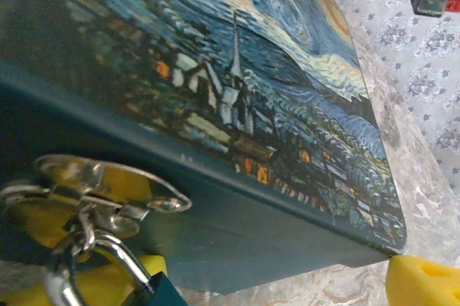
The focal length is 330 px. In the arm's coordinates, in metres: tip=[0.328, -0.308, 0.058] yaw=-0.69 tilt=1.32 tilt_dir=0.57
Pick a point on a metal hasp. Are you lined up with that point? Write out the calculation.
Metal hasp: pixel (104, 187)
Spot straight below the gripper: (270, 270)
Offset right in the picture ≈ -0.054 m
Offset up in the picture ≈ -0.003 m
Picture right, in the arm's axes = (cos(yaw), sin(yaw)) = (cos(-0.69), sin(-0.69)) = (0.771, -0.637)
Picture up, in the arm's axes = (-sin(yaw), cos(yaw)) = (0.637, 0.771)
Move = offset right · picture right + offset up · picture up = -0.054 · (0.771, -0.637) + (-0.003) · (0.637, 0.771) = (-0.044, 0.032) m
New position = tip + move = (0.328, -0.308) + (-0.044, 0.032) = (0.284, -0.276) m
Distance to move = √((-0.044)² + 0.032²) = 0.054 m
Lined up (within 0.02 m)? 0.054 ≥ 0.02, so no
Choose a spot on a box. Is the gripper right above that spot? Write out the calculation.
Box: pixel (250, 92)
Spot straight below the gripper: (270, 270)
Offset right in the picture ≈ -0.037 m
Offset up in the picture ≈ 0.025 m
Picture right, in the arm's axes = (cos(yaw), sin(yaw)) = (cos(-0.69), sin(-0.69)) = (0.771, -0.637)
Picture up, in the arm's axes = (-sin(yaw), cos(yaw)) = (0.637, 0.771)
Move = offset right · picture right + offset up · picture up = -0.037 · (0.771, -0.637) + 0.025 · (0.637, 0.771) = (-0.013, 0.043) m
New position = tip + move = (0.328, -0.308) + (-0.013, 0.043) = (0.315, -0.265) m
Distance to move = √((-0.013)² + 0.043²) = 0.045 m
Lined up (within 0.02 m)? 0.045 ≥ 0.02, so no
